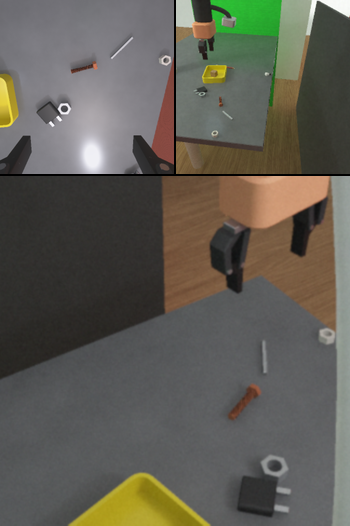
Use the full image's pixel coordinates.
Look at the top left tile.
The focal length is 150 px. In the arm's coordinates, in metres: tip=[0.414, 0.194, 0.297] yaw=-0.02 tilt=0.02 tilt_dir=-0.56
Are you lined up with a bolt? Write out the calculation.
Bolt: pixel (85, 67)
Where the gripper would land: (79, 77)
Gap right in the picture ≈ 0.013 m
Gap up in the picture ≈ 0.022 m
Picture right, in the arm's axes = (cos(yaw), sin(yaw)) = (cos(-0.02), sin(-0.02)) = (1.000, -0.020)
Picture up, in the arm's axes = (-sin(yaw), cos(yaw)) = (0.020, 1.000)
Move = gap right × picture right + gap up × picture up = 0.013 × (1.000, -0.020) + 0.022 × (0.020, 1.000) = (0.013, 0.022) m
Target = tip + move = (0.414, 0.194) + (0.013, 0.022) = (0.427, 0.216) m
Length of the move = √(0.013² + 0.022²) = 0.026 m
Lined up (within 0.02 m)? 0.026 ≥ 0.02, so no
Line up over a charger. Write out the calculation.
Charger: pixel (49, 113)
Where the gripper would land: (79, 77)
Gap right in the picture ≈ -0.067 m
Gap up in the picture ≈ -0.079 m
Picture right, in the arm's axes = (cos(yaw), sin(yaw)) = (cos(-0.02), sin(-0.02)) = (1.000, -0.020)
Picture up, in the arm's axes = (-sin(yaw), cos(yaw)) = (0.020, 1.000)
Move = gap right × picture right + gap up × picture up = -0.067 × (1.000, -0.020) + (-0.079) × (0.020, 1.000) = (-0.069, -0.078) m
Target = tip + move = (0.414, 0.194) + (-0.069, -0.078) = (0.345, 0.116) m
Length of the move = √((-0.069)² + (-0.078)²) = 0.104 m
Already lined up (within 0.02 m)? 0.104 ≥ 0.02, so no
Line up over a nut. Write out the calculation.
Nut: pixel (64, 111)
Where the gripper would land: (79, 77)
Gap right in the picture ≈ -0.033 m
Gap up in the picture ≈ -0.077 m
Picture right, in the arm's axes = (cos(yaw), sin(yaw)) = (cos(-0.02), sin(-0.02)) = (1.000, -0.020)
Picture up, in the arm's axes = (-sin(yaw), cos(yaw)) = (0.020, 1.000)
Move = gap right × picture right + gap up × picture up = -0.033 × (1.000, -0.020) + (-0.077) × (0.020, 1.000) = (-0.035, -0.076) m
Target = tip + move = (0.414, 0.194) + (-0.035, -0.076) = (0.379, 0.118) m
Length of the move = √((-0.035)² + (-0.076)²) = 0.084 m
Already lined up (within 0.02 m)? 0.084 ≥ 0.02, so no
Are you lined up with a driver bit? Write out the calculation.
Driver bit: pixel (121, 47)
Where the gripper would land: (79, 77)
Gap right in the picture ≈ 0.089 m
Gap up in the picture ≈ 0.063 m
Picture right, in the arm's axes = (cos(yaw), sin(yaw)) = (cos(-0.02), sin(-0.02)) = (1.000, -0.020)
Picture up, in the arm's axes = (-sin(yaw), cos(yaw)) = (0.020, 1.000)
Move = gap right × picture right + gap up × picture up = 0.089 × (1.000, -0.020) + 0.063 × (0.020, 1.000) = (0.090, 0.061) m
Target = tip + move = (0.414, 0.194) + (0.090, 0.061) = (0.504, 0.255) m
Length of the move = √(0.090² + 0.061²) = 0.109 m
Lined up (within 0.02 m)? 0.109 ≥ 0.02, so no
